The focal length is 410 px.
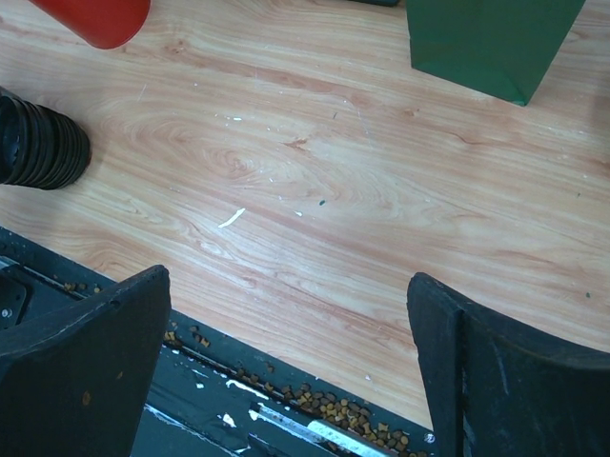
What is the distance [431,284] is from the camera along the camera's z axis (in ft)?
0.397

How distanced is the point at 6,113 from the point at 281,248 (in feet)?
1.061

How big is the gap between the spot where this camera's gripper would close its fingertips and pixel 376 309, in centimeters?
23.8

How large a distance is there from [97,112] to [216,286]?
0.265 meters

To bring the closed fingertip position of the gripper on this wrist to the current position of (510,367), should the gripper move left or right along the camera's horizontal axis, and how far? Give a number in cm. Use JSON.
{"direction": "right", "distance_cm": 4.2}

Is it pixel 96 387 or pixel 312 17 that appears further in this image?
pixel 312 17

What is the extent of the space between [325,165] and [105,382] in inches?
12.72

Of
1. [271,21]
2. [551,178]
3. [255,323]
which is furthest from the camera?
[271,21]

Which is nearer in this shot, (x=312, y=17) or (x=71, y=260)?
(x=312, y=17)

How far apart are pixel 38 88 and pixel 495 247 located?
57.0cm

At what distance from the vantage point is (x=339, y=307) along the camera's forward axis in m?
0.378

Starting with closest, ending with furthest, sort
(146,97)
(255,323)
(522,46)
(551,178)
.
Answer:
(522,46) < (551,178) < (255,323) < (146,97)

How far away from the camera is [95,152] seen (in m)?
0.481

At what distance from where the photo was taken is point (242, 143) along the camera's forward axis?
1.403 feet

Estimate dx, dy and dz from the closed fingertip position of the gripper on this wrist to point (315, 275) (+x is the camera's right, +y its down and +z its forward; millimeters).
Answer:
(16, 28, 239)

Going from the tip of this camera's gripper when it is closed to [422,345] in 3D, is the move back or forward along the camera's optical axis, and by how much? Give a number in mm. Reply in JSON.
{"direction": "back", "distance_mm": 25}

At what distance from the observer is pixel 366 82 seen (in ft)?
1.308

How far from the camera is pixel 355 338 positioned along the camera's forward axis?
371 mm

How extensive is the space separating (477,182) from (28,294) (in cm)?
50.3

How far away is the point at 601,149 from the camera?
33.5cm

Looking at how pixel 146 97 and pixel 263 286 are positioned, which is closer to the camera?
pixel 263 286

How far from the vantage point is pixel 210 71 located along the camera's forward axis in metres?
0.450

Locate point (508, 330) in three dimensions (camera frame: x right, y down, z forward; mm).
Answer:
(43, 22, 87)

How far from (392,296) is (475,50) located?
0.695 ft

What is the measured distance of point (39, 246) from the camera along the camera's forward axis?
499 millimetres

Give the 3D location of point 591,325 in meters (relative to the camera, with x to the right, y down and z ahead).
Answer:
(0.227, 0.077, 0.322)

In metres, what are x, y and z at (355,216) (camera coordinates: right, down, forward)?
(0.047, -0.011, 0.385)
